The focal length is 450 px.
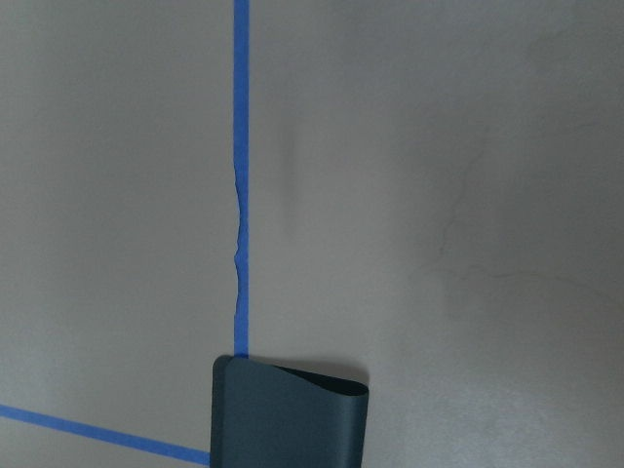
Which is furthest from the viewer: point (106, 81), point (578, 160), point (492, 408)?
point (106, 81)

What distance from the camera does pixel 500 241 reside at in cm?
21.3

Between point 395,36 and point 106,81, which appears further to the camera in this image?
point 106,81

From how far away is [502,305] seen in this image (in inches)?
8.56

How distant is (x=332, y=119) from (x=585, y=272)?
13.9 centimetres

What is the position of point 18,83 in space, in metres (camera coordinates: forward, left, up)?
(0.290, 0.190, 0.097)

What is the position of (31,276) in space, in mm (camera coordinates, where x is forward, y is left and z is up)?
(311, 194, -31)

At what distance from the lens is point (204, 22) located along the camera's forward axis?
244 millimetres

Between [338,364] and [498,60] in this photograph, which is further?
[338,364]

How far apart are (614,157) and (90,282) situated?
30.2 centimetres

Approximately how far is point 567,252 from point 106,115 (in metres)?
0.26

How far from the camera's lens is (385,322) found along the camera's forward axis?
0.776 feet

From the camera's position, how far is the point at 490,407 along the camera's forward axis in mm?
226

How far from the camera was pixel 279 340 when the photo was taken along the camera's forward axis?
0.26 metres

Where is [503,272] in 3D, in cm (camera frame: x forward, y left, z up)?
(21.5, -9.1, -1.9)

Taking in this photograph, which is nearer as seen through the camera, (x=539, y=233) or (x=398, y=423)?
(x=539, y=233)

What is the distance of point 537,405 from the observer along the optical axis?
0.22 m

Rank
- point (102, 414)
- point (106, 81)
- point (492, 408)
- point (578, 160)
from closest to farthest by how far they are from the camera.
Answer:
point (578, 160), point (492, 408), point (106, 81), point (102, 414)

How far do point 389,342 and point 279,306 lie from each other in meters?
0.06

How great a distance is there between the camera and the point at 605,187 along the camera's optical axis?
0.20 metres

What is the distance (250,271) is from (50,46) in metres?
0.19

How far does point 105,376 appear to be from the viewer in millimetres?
305

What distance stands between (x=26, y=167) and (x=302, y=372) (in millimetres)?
226
